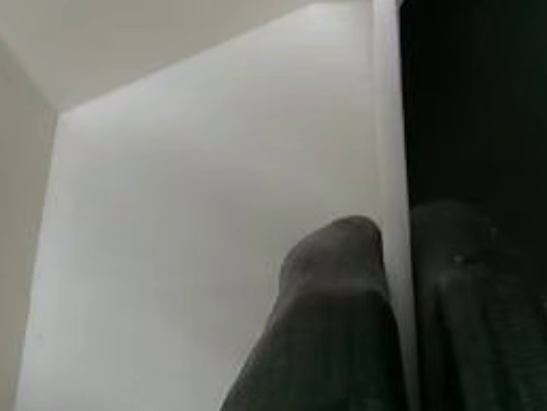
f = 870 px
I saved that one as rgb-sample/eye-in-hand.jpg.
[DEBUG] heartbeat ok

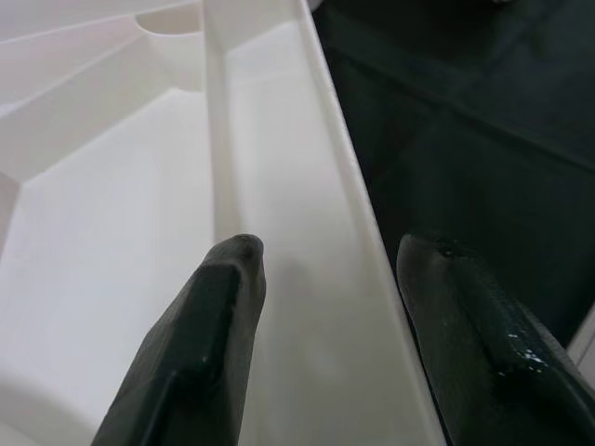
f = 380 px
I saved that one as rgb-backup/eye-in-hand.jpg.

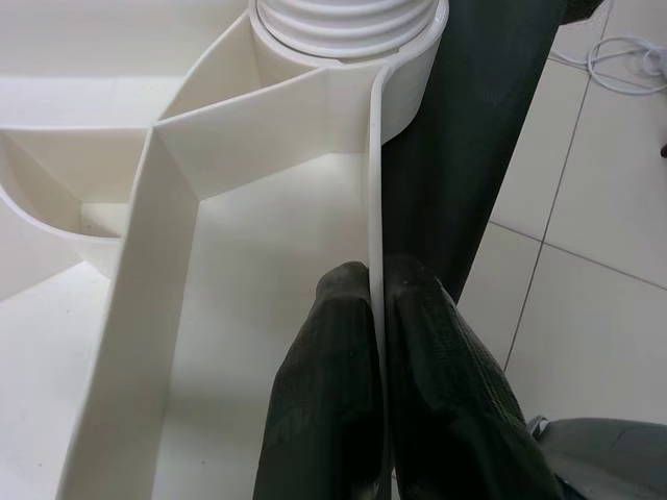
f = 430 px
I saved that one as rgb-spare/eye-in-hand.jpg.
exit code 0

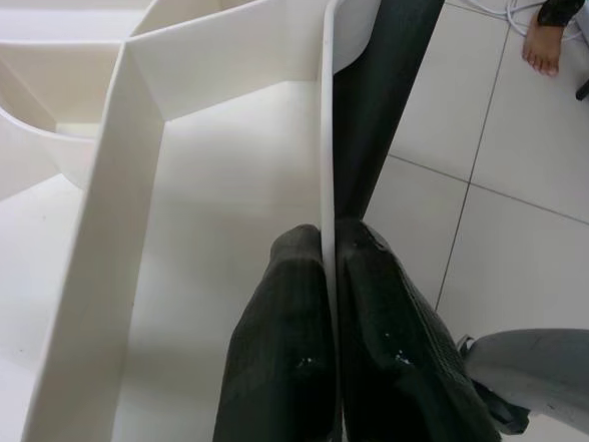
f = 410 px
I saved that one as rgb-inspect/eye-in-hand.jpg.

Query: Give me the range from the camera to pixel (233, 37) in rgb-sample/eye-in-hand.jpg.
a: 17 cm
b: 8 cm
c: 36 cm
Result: a
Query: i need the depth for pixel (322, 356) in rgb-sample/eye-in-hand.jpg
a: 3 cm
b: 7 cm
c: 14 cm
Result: b
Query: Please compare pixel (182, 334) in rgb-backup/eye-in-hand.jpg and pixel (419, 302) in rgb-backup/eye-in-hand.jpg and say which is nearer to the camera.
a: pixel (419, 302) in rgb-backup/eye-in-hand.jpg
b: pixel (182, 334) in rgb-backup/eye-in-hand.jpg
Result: b
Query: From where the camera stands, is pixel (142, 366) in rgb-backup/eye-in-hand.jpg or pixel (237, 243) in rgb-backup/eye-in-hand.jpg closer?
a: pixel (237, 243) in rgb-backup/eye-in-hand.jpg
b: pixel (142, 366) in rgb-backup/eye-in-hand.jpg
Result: b
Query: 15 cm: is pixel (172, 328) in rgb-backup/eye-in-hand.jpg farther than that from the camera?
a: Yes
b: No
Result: b
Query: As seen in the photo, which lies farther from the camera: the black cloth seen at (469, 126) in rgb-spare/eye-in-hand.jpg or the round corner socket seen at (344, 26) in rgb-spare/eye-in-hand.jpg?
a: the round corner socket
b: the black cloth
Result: b
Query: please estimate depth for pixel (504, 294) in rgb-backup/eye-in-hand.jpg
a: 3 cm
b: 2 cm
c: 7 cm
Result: c
